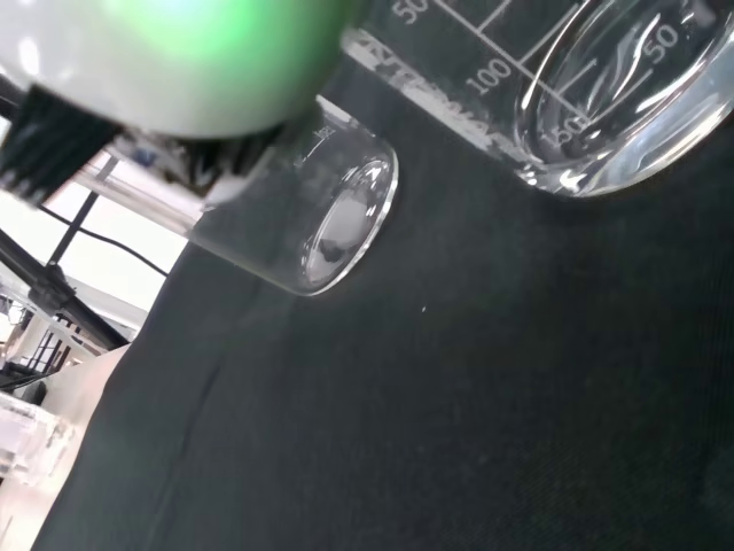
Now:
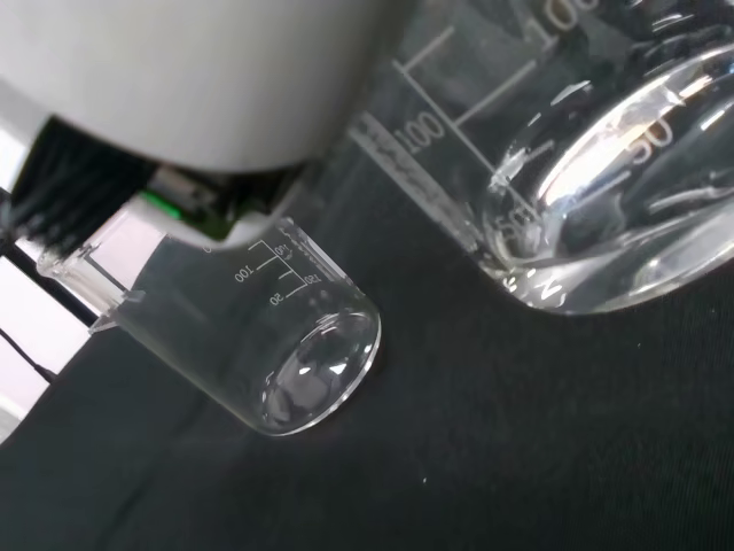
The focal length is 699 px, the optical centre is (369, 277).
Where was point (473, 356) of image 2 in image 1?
[476, 172]
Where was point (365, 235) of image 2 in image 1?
hidden
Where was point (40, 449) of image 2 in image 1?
[152, 348]
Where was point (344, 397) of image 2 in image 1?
[366, 246]
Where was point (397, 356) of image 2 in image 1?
[411, 192]
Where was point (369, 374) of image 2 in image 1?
[387, 219]
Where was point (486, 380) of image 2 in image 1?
[487, 193]
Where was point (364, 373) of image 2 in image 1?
[383, 219]
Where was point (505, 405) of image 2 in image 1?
[502, 215]
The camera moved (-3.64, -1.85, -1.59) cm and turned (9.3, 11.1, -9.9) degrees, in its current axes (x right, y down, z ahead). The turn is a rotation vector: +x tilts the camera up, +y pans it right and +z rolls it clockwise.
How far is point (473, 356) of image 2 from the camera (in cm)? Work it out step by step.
In image 1: (476, 172)
Lens distortion: small
With the camera's turn undone = (476, 172) rotated by (-9.3, -11.1, 9.9) degrees = (346, 295)
Shift in x = 346 - 473 = -127 px
Pixels from centre = 346 - 369 = -23 px
Depth = (focal length * move right - pixels from centre * move ahead) / shift = (699 * (-3.64) - (-23) * (-1.59)) / (-127) = (-2544.36 - 36.57) / (-127) = -2580.93 / (-127) = 20.3 cm
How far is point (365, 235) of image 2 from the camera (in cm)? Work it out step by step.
In image 1: hidden, so can't triangulate
Depth by eye ~ 31.2 cm
